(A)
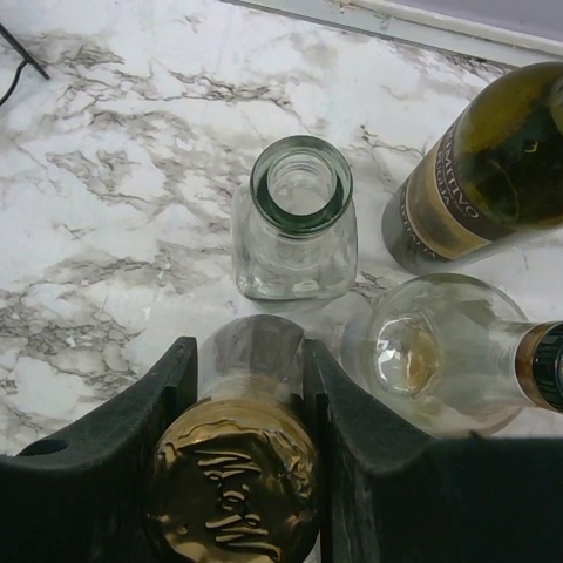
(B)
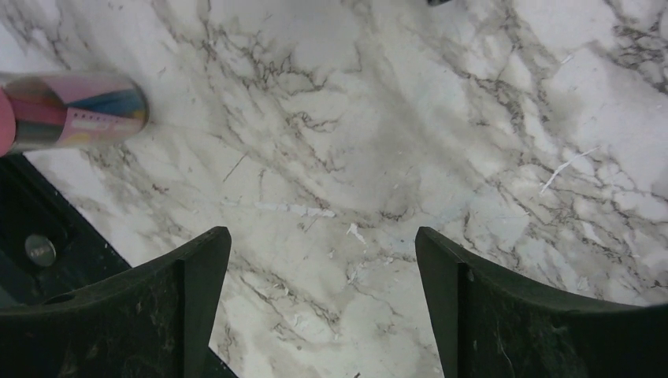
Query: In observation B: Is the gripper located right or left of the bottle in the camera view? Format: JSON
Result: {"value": "right"}
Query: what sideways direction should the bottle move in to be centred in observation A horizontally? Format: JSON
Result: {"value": "left"}
